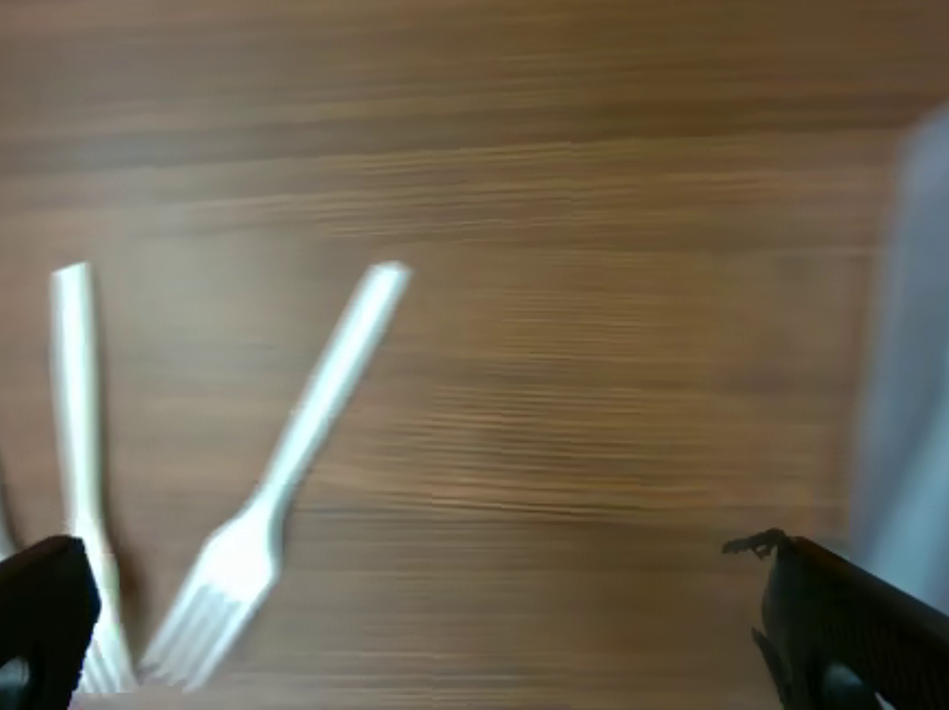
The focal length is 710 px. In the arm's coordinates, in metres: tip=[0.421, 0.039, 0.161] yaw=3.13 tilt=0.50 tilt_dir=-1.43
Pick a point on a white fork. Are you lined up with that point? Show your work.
White fork: at (231, 578)
Where the gripper would land: (468, 429)
Gap right in the image ~ -0.090 m
Gap up in the image ~ -0.059 m
Image right, in the arm's axes = (cos(yaw), sin(yaw)) = (cos(3.13), sin(3.13)) = (-1.000, 0.012)
Image up, in the arm's axes = (-sin(yaw), cos(yaw)) = (-0.012, -1.000)
Move = gap right * image right + gap up * image up = -0.090 * (-1.000, 0.012) + (-0.059) * (-0.012, -1.000) = (0.091, 0.058) m
New position = tip + move = (0.421, 0.039) + (0.091, 0.058) = (0.512, 0.097) m
Length of the move = sqrt(0.091**2 + 0.058**2) = 0.108 m
Lined up (within 0.02 m)? 0.108 >= 0.02, so no
